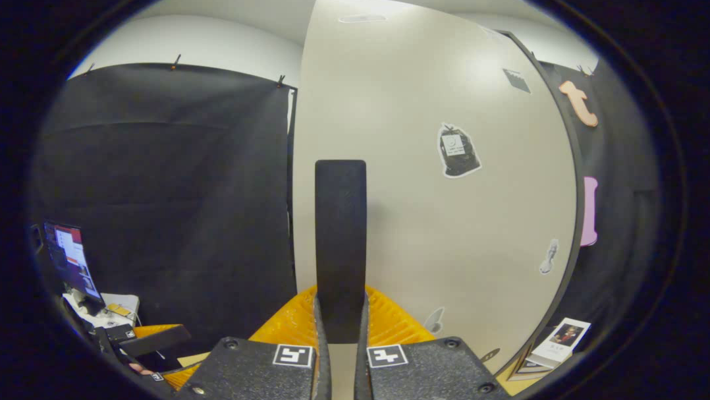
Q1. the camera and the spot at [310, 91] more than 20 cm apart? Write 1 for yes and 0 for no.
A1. 0

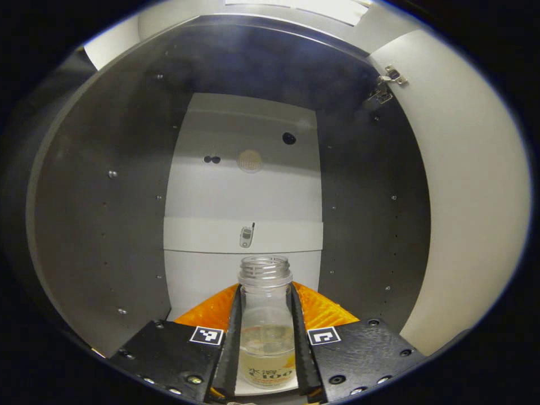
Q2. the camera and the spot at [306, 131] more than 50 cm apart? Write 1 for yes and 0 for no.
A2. 0

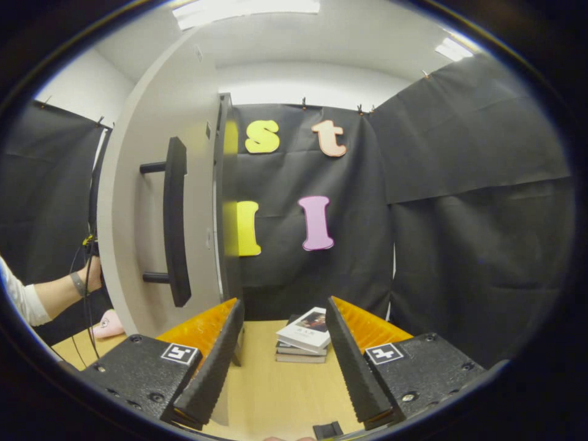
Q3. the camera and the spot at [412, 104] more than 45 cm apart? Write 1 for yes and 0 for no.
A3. 1

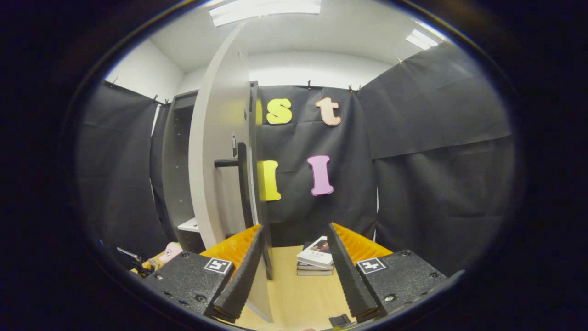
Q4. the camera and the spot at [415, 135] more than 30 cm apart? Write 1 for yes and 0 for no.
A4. 1

